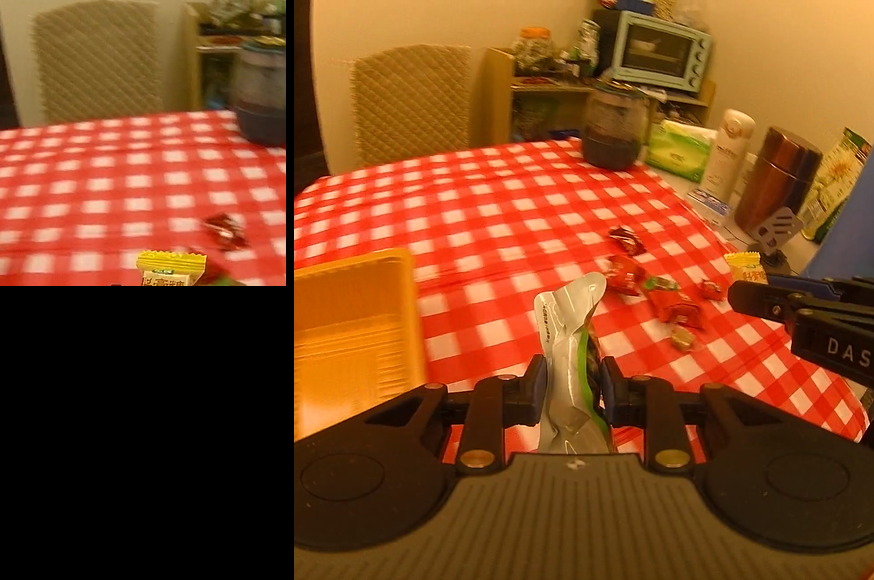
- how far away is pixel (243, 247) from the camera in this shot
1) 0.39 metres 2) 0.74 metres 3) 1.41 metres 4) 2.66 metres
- 1) 0.39 metres
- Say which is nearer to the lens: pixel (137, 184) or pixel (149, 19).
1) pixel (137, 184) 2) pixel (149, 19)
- 1) pixel (137, 184)
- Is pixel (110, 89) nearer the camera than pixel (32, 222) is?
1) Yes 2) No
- 2) No
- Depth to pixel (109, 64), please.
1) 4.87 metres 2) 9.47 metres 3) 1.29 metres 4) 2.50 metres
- 3) 1.29 metres
